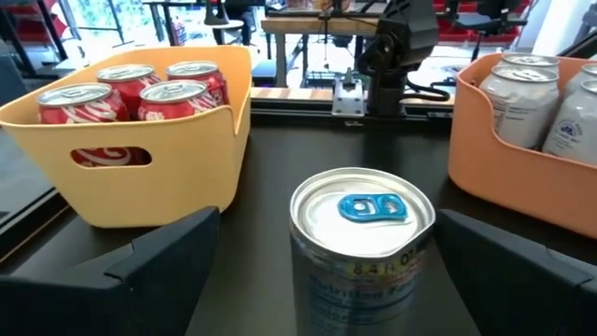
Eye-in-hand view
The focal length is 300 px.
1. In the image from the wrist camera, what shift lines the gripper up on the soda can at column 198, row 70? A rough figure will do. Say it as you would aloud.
twelve centimetres left and five centimetres up
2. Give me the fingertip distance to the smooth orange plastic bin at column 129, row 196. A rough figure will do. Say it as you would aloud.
twenty-two centimetres
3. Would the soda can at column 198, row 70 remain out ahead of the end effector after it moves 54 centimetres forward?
no
